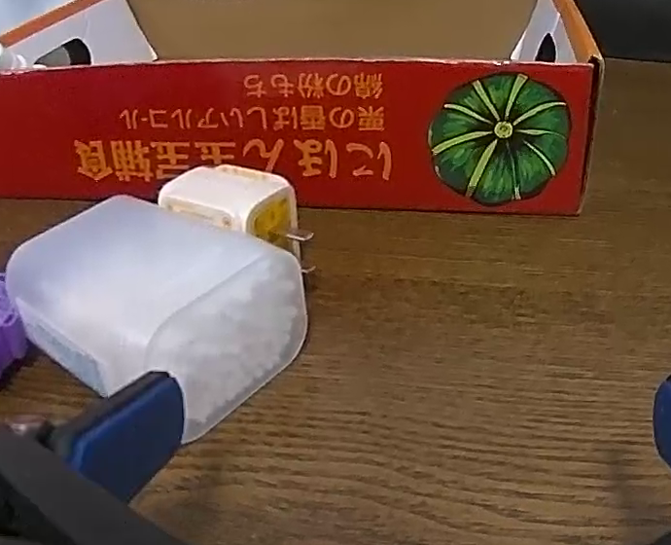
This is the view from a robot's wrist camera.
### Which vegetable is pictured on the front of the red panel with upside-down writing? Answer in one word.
Pumpkin

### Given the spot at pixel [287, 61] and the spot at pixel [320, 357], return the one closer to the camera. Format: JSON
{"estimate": "spot at pixel [320, 357]"}

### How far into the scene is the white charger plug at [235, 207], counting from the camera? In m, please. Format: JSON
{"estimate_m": 0.245}

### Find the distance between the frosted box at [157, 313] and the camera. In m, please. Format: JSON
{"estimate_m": 0.195}

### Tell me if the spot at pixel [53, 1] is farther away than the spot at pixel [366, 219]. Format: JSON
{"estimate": true}

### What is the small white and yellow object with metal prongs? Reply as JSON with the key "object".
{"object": "plug adapter"}

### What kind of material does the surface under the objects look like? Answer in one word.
Wood

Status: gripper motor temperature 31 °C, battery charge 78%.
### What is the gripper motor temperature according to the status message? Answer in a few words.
31 °C

